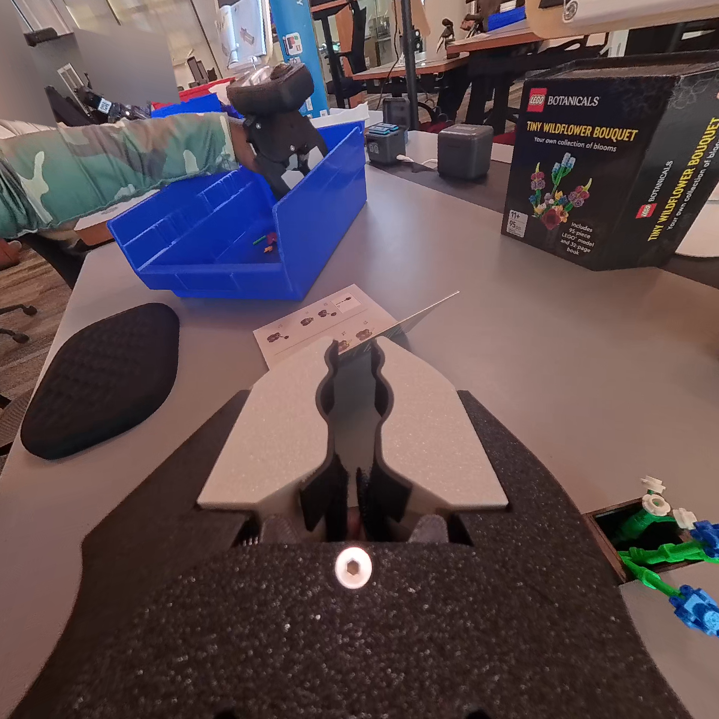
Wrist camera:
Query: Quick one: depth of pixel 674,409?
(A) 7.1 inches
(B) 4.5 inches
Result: (A) 7.1 inches
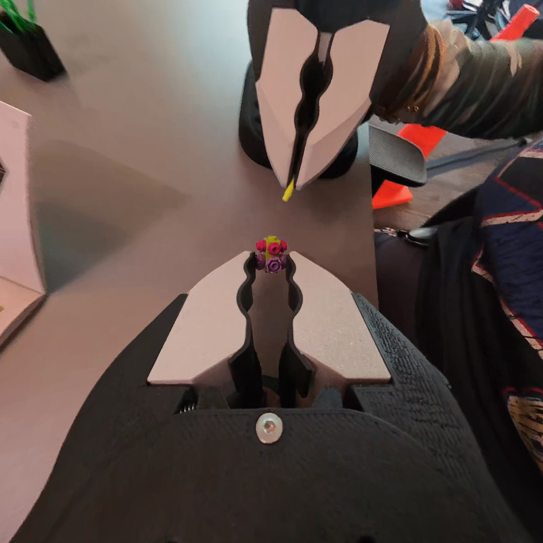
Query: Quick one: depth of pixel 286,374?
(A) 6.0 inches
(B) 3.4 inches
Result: (A) 6.0 inches
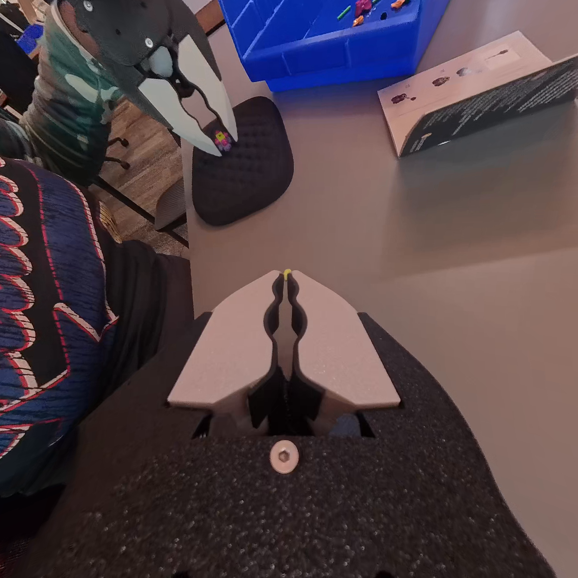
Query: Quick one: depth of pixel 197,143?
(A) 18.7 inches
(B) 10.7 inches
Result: (B) 10.7 inches
